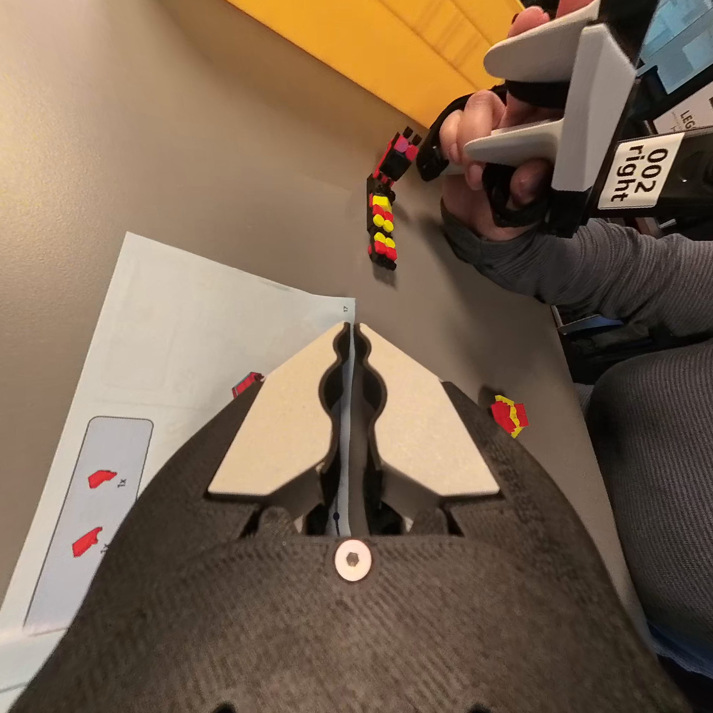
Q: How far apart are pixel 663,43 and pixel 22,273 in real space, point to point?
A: The distance is about 627.5 cm.
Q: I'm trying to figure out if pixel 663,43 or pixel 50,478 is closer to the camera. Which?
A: Should be pixel 50,478.
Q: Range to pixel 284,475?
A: Maybe 6.8 cm.
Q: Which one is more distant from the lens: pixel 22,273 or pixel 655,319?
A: Pixel 655,319, by depth.
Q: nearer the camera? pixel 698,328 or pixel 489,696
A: Looks like pixel 489,696.
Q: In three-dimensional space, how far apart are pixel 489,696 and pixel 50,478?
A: Around 11.2 cm.
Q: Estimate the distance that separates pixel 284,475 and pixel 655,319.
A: The distance is about 47.1 cm.
